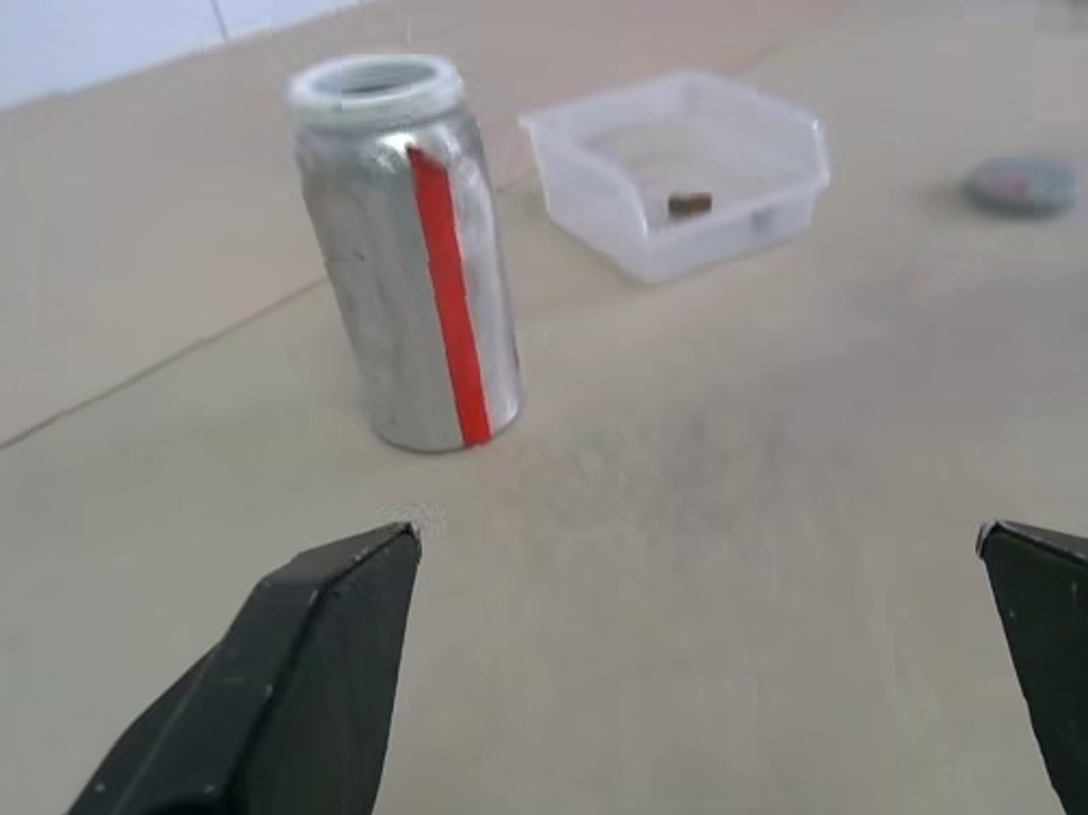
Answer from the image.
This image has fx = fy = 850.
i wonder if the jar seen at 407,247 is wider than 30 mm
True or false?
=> true
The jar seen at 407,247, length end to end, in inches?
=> I'd say 5.1 in.
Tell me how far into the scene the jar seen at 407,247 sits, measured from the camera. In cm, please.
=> Its depth is about 25.0 cm.
